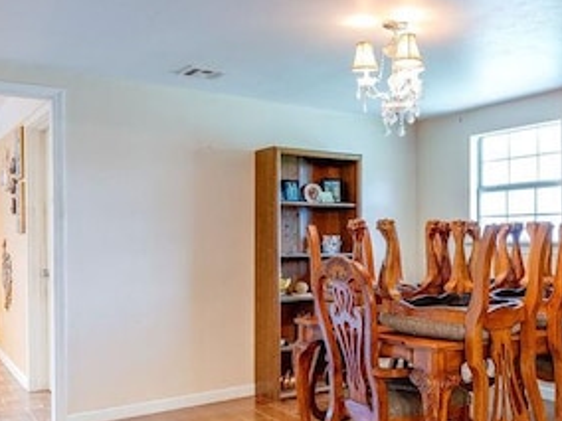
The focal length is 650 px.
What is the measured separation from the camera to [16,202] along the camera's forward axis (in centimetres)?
603

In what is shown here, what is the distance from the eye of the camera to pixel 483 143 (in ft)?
18.6

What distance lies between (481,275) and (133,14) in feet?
6.91

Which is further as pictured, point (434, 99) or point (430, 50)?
point (434, 99)

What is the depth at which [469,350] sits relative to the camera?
104 inches

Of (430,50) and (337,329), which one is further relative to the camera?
(430,50)

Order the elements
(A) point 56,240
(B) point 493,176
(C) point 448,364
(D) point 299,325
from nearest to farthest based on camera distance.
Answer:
1. (C) point 448,364
2. (D) point 299,325
3. (A) point 56,240
4. (B) point 493,176

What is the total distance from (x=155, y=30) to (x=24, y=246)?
2.95m

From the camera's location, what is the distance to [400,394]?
2.99 meters

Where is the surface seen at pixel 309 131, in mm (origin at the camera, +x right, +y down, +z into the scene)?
(253, -657, 5642)

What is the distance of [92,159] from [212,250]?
1122mm

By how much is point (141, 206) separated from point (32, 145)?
1.45 meters

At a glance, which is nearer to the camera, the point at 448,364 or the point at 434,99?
the point at 448,364

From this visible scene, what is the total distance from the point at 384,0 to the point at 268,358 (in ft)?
9.60

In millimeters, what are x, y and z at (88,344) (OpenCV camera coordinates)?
(-1321, 934, 4469)

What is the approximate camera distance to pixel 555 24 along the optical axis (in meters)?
3.43

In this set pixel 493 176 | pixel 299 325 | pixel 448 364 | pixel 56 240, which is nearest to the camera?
pixel 448 364

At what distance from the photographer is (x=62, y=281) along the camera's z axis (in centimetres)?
442

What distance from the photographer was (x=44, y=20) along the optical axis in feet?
11.4

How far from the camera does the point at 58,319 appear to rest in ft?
14.4

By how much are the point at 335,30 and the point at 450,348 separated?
5.91 ft

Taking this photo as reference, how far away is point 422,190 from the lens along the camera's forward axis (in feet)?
20.3

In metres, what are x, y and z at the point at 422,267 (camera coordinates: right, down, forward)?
(1.38, 0.57, 6.28)
